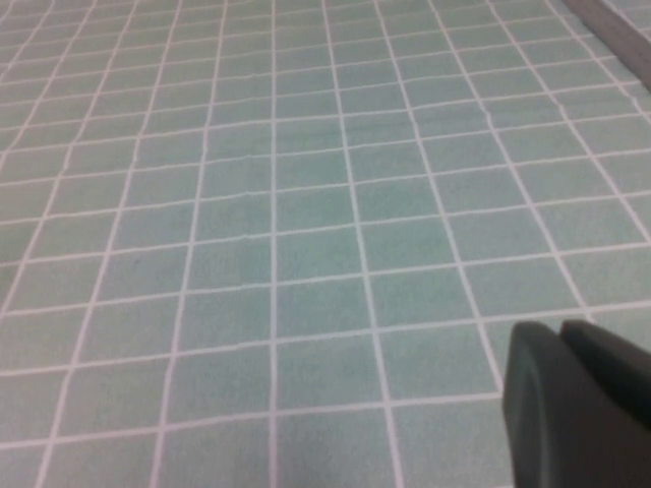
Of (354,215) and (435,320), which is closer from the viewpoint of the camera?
(435,320)

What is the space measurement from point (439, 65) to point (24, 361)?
364 mm

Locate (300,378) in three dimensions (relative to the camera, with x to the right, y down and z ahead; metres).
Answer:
(-0.010, 0.056, 0.283)

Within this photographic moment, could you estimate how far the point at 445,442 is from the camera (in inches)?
9.97

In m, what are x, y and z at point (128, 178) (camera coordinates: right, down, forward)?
(-0.131, -0.053, 0.418)

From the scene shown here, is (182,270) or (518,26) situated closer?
(182,270)

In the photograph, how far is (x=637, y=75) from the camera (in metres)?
0.45

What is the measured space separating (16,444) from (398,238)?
21.3cm

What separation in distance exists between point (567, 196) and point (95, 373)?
10.74 inches

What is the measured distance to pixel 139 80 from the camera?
524mm

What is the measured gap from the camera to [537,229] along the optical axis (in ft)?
1.12

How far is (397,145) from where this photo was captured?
0.41 meters

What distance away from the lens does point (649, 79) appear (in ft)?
1.44

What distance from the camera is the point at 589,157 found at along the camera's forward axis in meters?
0.38

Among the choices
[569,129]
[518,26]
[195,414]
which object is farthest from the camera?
[518,26]

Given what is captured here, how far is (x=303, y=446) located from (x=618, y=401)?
0.19m

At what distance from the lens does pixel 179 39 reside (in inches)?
22.87
